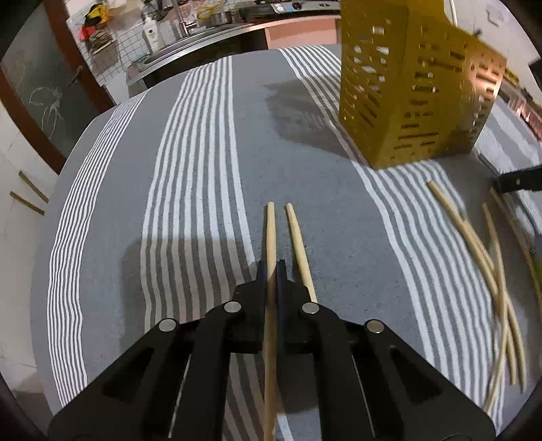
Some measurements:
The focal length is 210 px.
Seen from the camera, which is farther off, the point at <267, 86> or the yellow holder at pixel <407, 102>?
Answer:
the point at <267, 86>
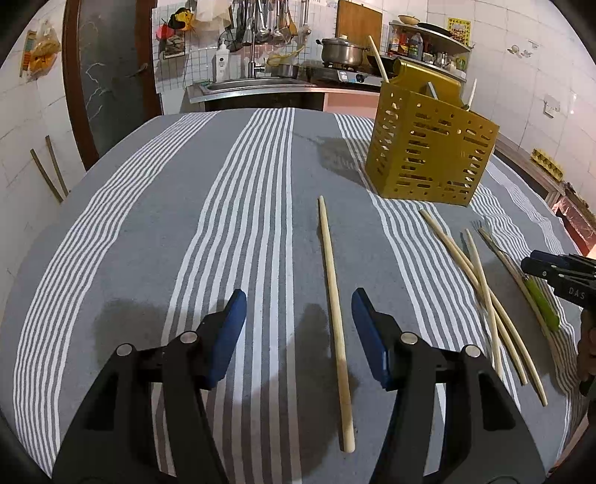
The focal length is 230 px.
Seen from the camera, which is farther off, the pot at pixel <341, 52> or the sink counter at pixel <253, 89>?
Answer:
the pot
